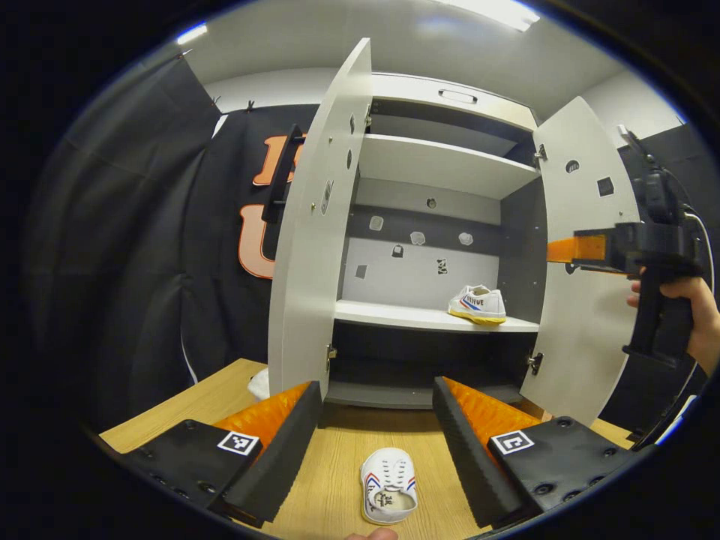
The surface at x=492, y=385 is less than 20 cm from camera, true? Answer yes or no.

no

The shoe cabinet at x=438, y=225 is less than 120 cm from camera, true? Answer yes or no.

yes

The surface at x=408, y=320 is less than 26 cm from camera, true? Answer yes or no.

no

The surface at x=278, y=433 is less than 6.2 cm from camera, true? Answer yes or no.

no

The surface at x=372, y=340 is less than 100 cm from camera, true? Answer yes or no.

yes

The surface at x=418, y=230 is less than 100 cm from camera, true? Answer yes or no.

yes

